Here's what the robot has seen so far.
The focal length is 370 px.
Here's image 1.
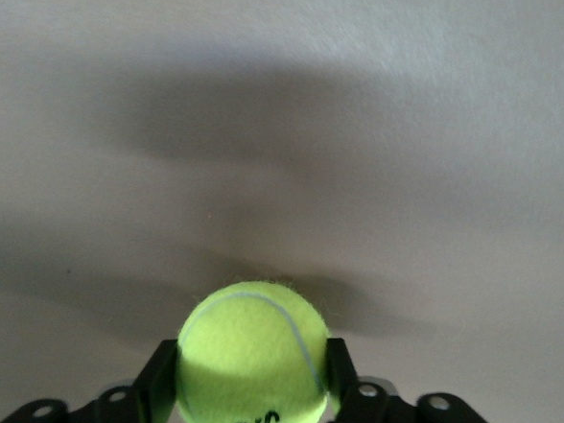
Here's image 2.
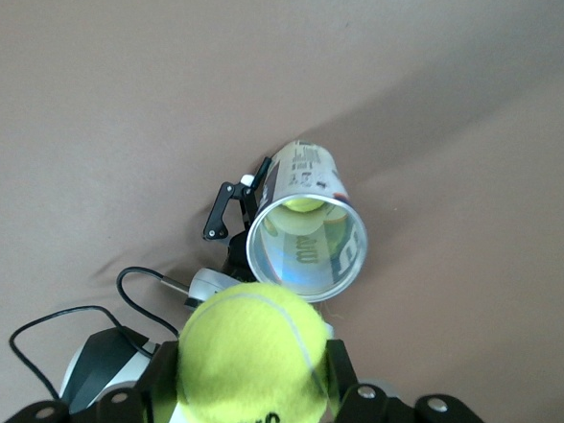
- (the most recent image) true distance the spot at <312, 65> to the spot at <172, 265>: 296 millimeters
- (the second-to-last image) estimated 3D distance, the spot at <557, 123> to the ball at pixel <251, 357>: 143 millimeters
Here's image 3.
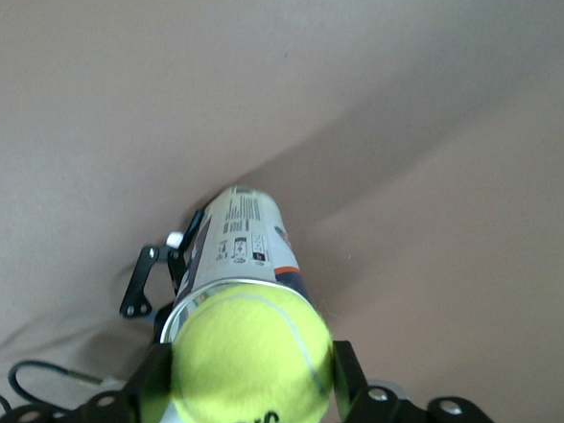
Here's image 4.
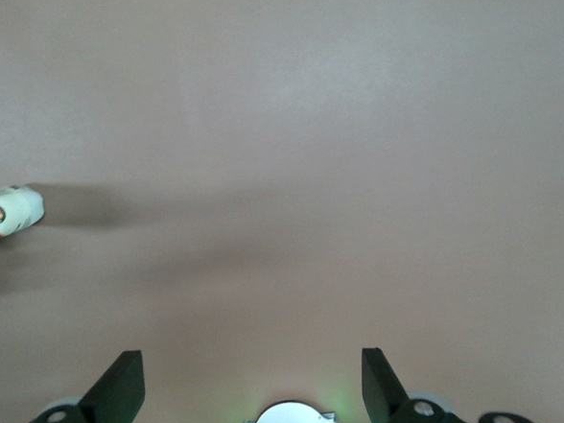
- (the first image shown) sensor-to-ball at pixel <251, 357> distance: 126 millimeters
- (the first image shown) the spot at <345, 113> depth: 146 millimeters
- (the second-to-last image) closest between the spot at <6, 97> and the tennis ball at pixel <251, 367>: the tennis ball at pixel <251, 367>
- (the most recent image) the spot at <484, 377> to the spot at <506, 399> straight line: 71 millimeters
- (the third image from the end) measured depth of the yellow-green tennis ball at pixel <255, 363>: 125 millimeters
